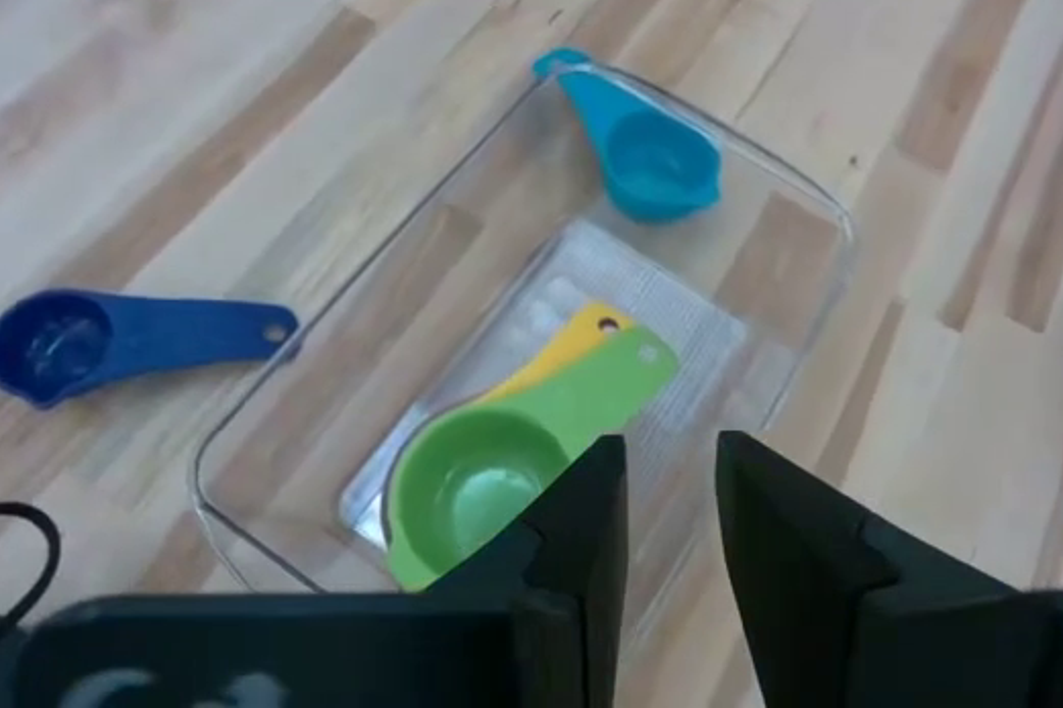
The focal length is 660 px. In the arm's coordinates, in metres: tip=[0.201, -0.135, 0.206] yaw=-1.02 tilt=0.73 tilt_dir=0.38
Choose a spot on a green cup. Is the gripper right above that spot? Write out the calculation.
Green cup: at (494, 474)
Spot straight below the gripper: (567, 557)
Error right in the image ≈ -0.036 m
Error up in the image ≈ 0.034 m
Image right, in the arm's axes = (cos(yaw), sin(yaw)) = (cos(-1.02), sin(-1.02)) = (0.523, -0.852)
Image up, in the arm's axes = (-sin(yaw), cos(yaw)) = (0.852, 0.523)
Move = error right × image right + error up × image up = -0.036 × (0.523, -0.852) + 0.034 × (0.852, 0.523) = (0.010, 0.048) m
New position = tip + move = (0.201, -0.135) + (0.010, 0.048) = (0.211, -0.087) m
Length of the move = √(0.010² + 0.048²) = 0.049 m
Lined up (within 0.02 m)? 0.049 ≥ 0.02, so no
